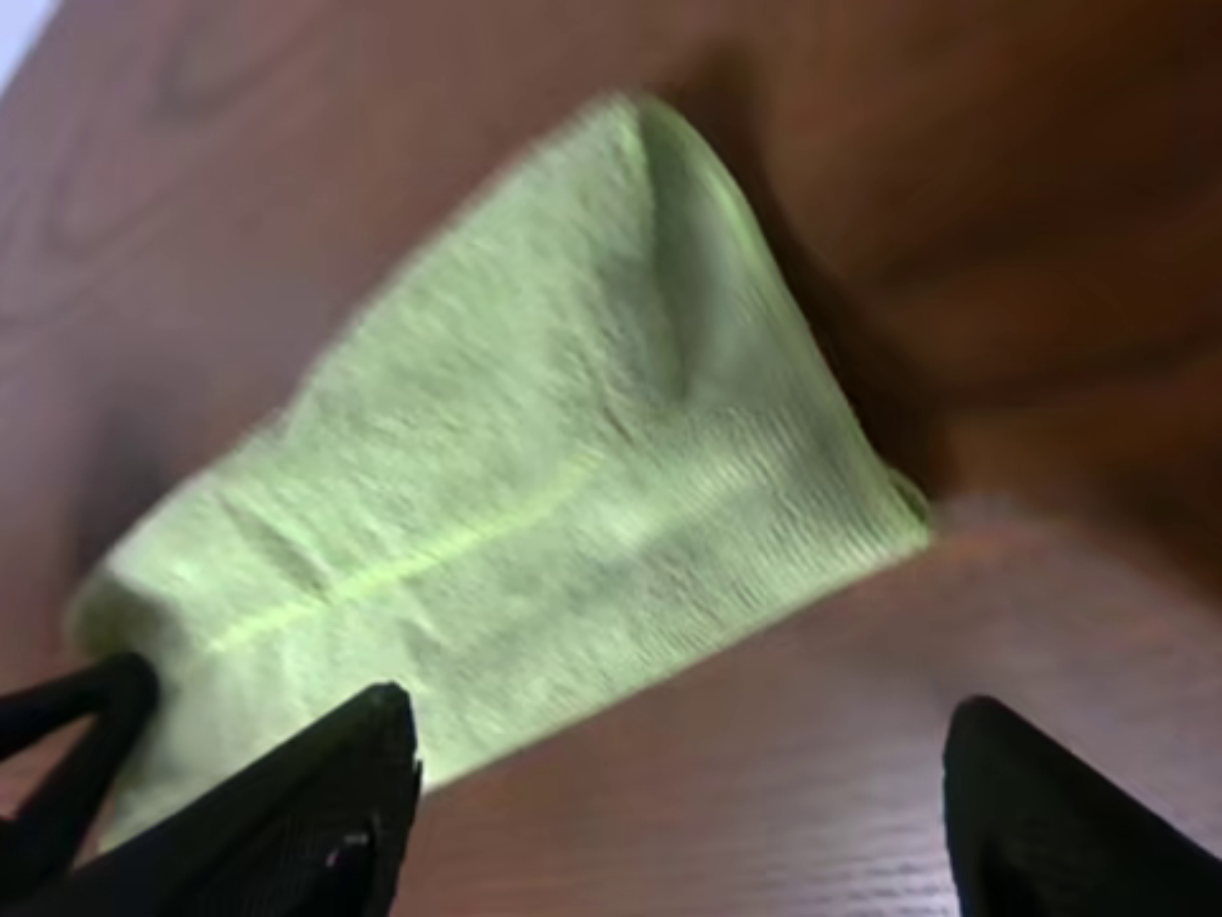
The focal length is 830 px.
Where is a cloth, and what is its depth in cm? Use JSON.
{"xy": [563, 480], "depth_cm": 17.7}
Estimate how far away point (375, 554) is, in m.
0.21
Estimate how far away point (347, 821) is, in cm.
9.0
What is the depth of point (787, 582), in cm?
15.9
